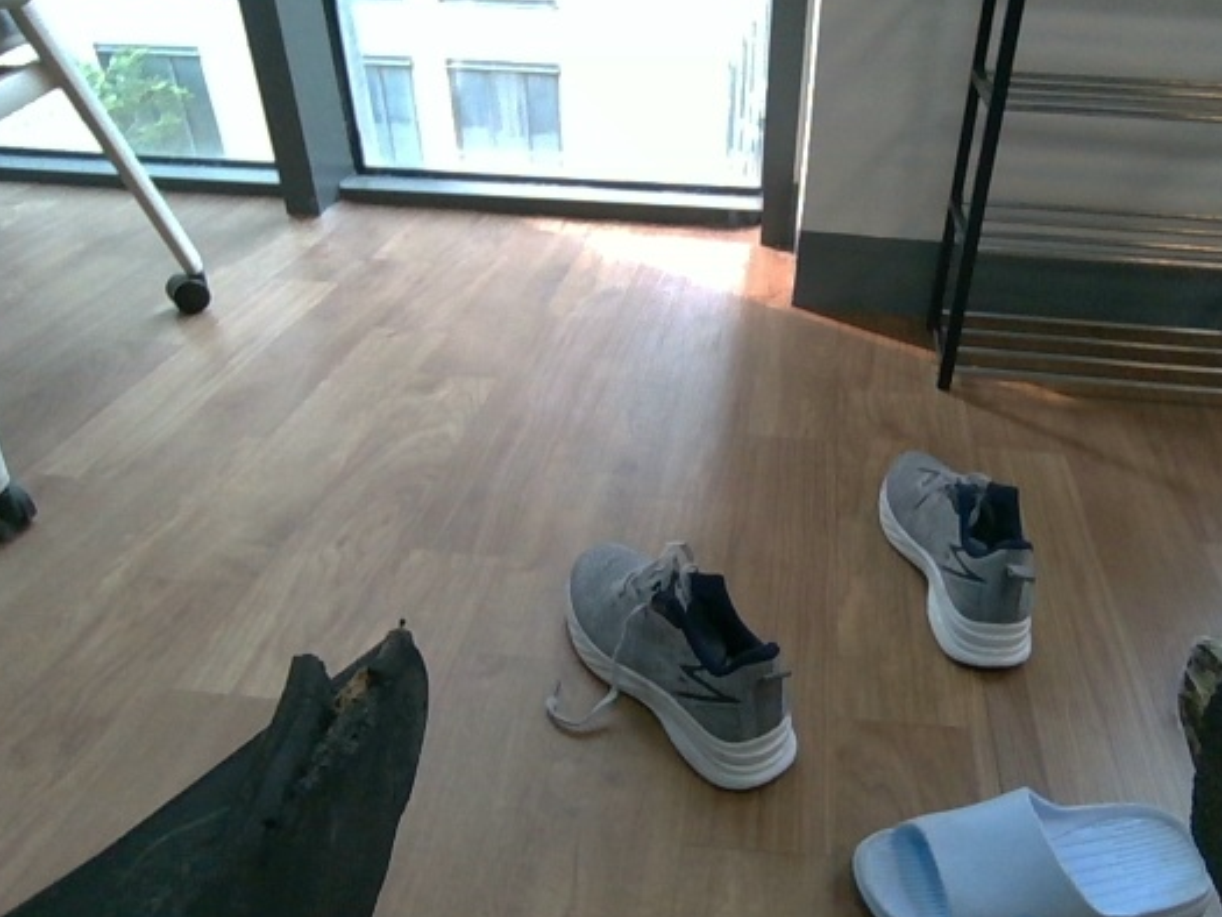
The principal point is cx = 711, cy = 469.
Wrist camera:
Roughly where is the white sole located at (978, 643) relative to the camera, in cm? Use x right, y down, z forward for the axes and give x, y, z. 22.2, 14.4, 77.2
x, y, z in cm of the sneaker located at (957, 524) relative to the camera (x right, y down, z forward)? 21.5, 4.8, 81.2
